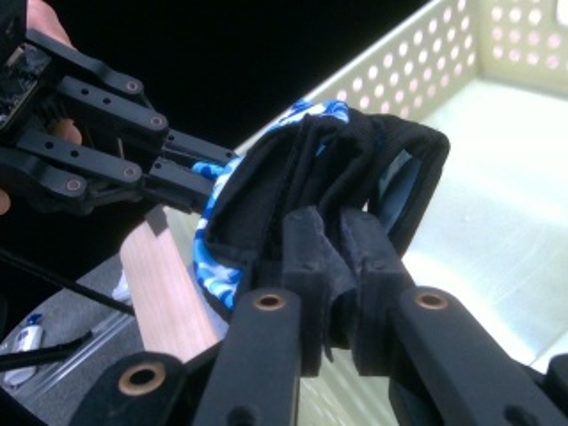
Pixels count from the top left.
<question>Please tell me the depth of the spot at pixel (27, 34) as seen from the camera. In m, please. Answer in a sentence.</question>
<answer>Relative to the camera, the spot at pixel (27, 34) sits at a depth of 0.173 m.</answer>
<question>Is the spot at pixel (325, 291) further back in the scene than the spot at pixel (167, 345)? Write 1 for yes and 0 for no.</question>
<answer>0</answer>
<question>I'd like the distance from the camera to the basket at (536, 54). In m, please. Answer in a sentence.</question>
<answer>The z-distance from the camera to the basket at (536, 54) is 0.276 m.</answer>
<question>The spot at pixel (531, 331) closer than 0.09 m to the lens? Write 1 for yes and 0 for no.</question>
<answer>0</answer>
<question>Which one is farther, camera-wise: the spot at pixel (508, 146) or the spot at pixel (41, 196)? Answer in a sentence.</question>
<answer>Comparing how far the spot at pixel (508, 146) and the spot at pixel (41, 196) are from the camera, the farther is the spot at pixel (508, 146).</answer>
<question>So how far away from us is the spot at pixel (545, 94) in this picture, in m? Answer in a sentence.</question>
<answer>The spot at pixel (545, 94) is at a depth of 0.280 m.</answer>
